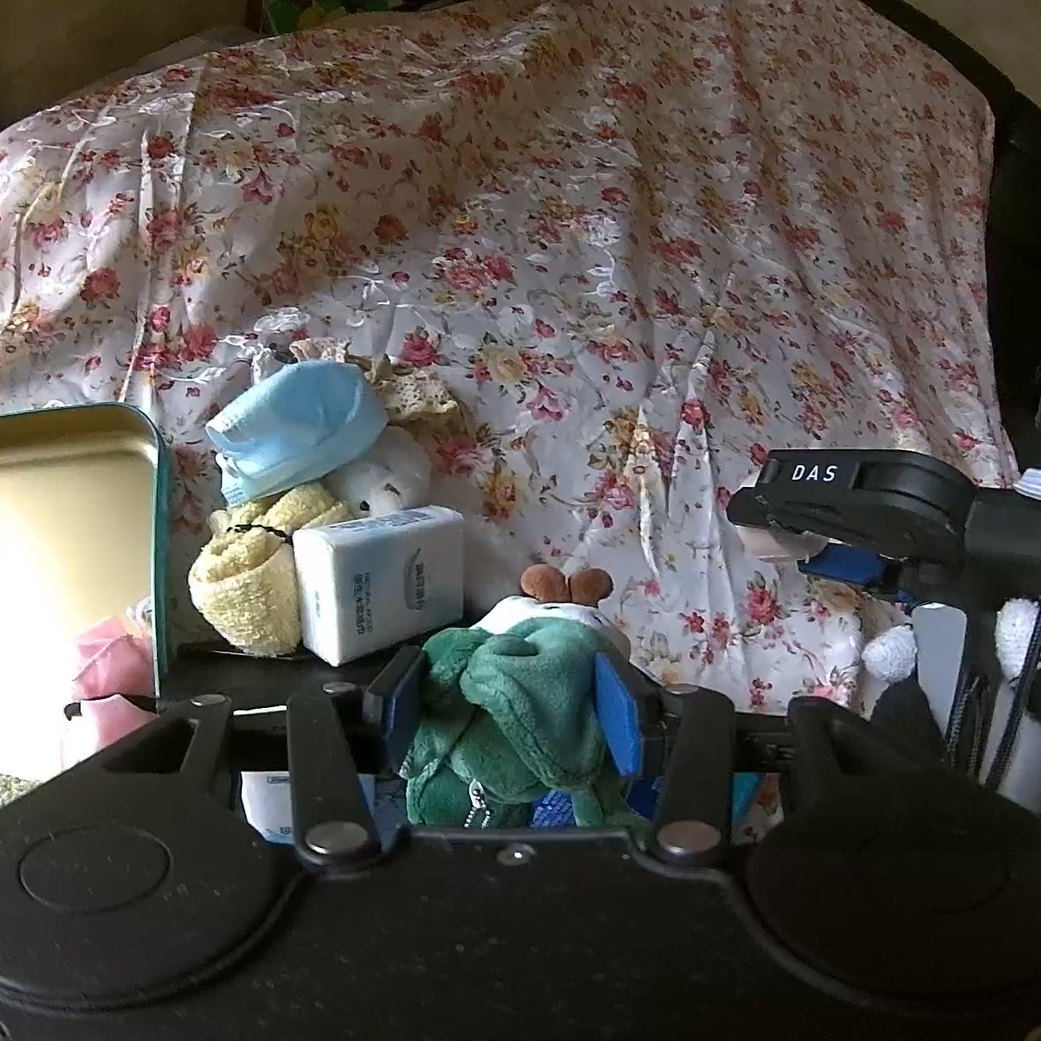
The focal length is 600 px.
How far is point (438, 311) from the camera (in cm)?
35.1
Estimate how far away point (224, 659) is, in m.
0.219
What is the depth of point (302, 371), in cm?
21.4
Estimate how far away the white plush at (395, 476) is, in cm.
28.1
